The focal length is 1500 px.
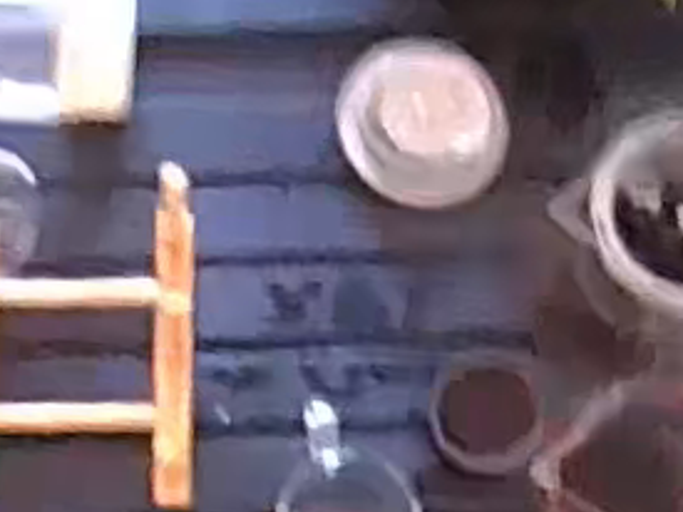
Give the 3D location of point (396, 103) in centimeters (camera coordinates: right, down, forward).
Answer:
(2.6, -7.5, 73.3)

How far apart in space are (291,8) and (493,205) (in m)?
0.146

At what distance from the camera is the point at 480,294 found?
720mm

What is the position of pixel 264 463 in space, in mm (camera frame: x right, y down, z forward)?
(-37, 98, 710)

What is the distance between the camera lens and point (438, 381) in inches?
27.14

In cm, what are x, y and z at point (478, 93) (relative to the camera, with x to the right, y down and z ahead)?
(6.6, -7.9, 73.2)

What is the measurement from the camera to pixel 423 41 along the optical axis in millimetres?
747

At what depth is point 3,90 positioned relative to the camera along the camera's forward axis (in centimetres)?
71.0

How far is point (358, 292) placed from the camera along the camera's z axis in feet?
2.359

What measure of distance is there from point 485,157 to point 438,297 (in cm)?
7.2

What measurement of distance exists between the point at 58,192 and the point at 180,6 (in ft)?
0.373

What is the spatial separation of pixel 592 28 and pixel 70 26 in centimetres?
26.1

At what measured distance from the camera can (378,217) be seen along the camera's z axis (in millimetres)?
730

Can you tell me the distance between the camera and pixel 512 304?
71.9 cm

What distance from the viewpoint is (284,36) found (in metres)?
0.766

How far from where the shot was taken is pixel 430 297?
719 millimetres
